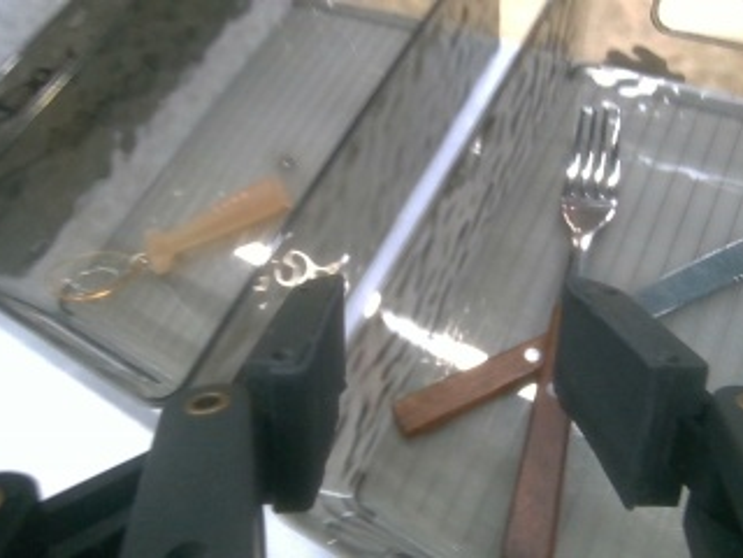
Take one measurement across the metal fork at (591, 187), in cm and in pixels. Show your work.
Actual size ≈ 2.4 cm
Edge pixels: (565, 187), (616, 187)
Apparent size = 616 - 565 = 51 px
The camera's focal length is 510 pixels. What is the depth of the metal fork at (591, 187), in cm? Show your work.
Depth = focal length * actual size / apparent size = 510 * 2.4 / 51 = 24.0 cm
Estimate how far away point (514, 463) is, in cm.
20.1
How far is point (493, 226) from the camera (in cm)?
24.7
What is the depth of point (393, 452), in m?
0.210
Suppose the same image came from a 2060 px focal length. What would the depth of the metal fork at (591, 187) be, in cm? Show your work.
Depth = focal length * actual size / apparent size = 2060 * 2.4 / 51 = 96.9 cm
